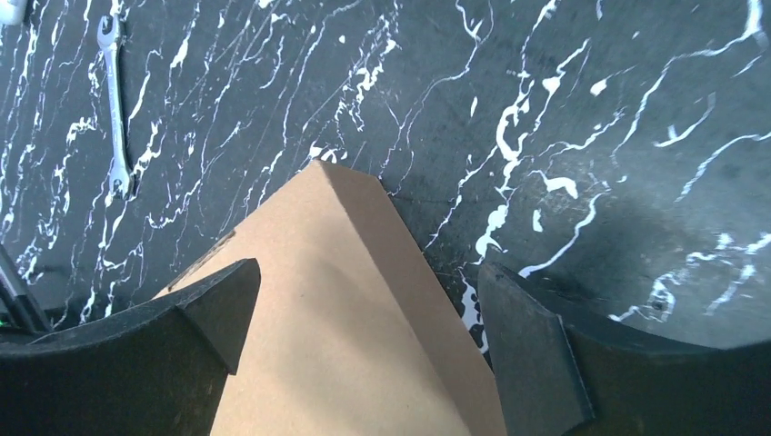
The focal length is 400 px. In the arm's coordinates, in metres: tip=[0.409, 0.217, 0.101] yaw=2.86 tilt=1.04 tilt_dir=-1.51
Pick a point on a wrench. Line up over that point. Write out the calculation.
Wrench: at (113, 101)
Going straight down, the gripper lands at: (441, 263)
Offset right in the image ≈ -0.326 m
Offset up in the image ≈ 0.152 m
Image right, in the arm's axes = (cos(yaw), sin(yaw)) = (cos(2.86), sin(2.86)) = (-0.961, 0.278)
Image up, in the arm's axes = (-sin(yaw), cos(yaw)) = (-0.278, -0.961)
Move = offset right · image right + offset up · image up = -0.326 · (-0.961, 0.278) + 0.152 · (-0.278, -0.961) = (0.271, -0.237) m
New position = tip + move = (0.409, 0.217) + (0.271, -0.237) = (0.680, -0.020) m
Length of the move = √(0.271² + (-0.237)²) = 0.360 m
Lined up to begin with (within 0.02 m)? 0.360 ≥ 0.02, so no
